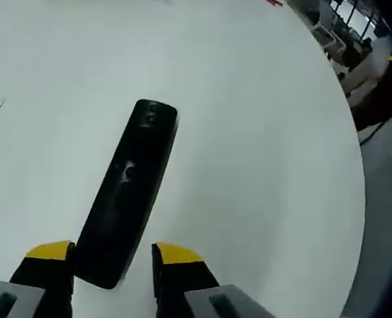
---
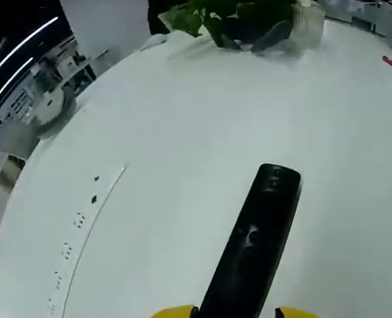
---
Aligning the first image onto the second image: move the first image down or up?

down

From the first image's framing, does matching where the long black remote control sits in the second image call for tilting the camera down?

no

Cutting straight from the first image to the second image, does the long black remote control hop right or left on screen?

right

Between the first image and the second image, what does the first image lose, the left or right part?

left

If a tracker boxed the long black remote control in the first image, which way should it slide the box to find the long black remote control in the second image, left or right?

right

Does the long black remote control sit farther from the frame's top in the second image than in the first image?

yes

